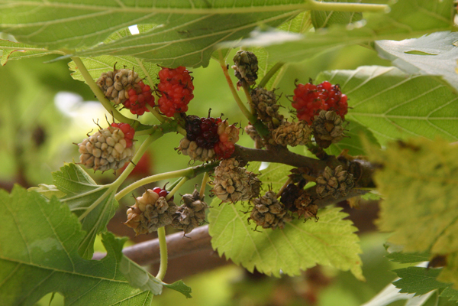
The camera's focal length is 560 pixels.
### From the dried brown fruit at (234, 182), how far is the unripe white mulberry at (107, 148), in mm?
About 33mm.

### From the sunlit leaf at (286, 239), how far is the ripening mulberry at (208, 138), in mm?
About 53mm.

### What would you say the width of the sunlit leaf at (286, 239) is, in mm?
Around 34mm, I'd say.

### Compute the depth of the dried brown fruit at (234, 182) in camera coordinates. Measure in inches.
The depth is 5.6in.

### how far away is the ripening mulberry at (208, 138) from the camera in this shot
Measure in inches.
It's about 5.7in away.

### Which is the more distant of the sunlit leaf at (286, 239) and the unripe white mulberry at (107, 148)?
The sunlit leaf is further.

